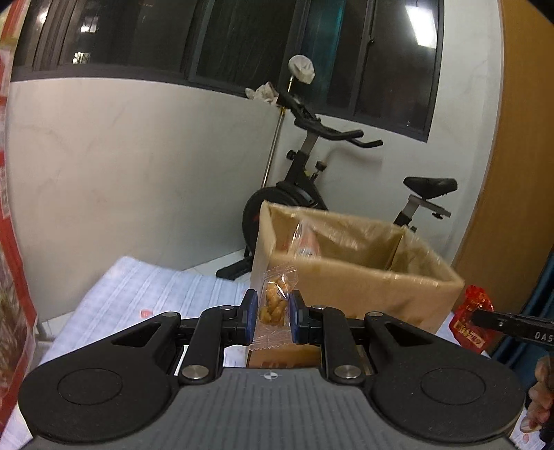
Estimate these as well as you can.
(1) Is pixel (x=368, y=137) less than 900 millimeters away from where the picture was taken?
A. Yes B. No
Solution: B.
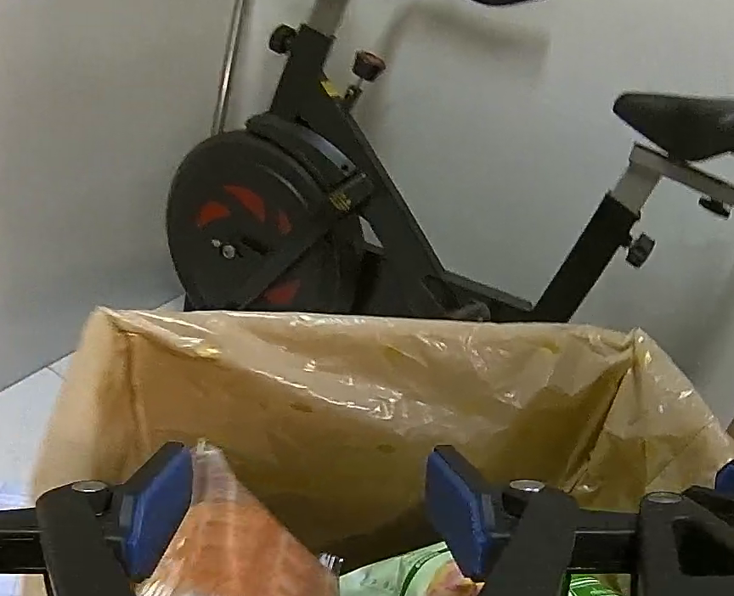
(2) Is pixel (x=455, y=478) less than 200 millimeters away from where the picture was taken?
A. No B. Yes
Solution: B.
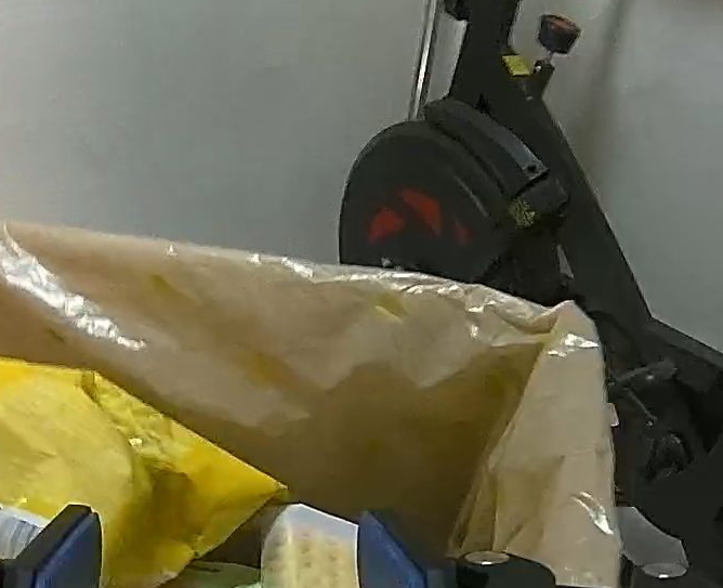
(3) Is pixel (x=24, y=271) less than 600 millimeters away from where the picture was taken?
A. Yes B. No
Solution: A.
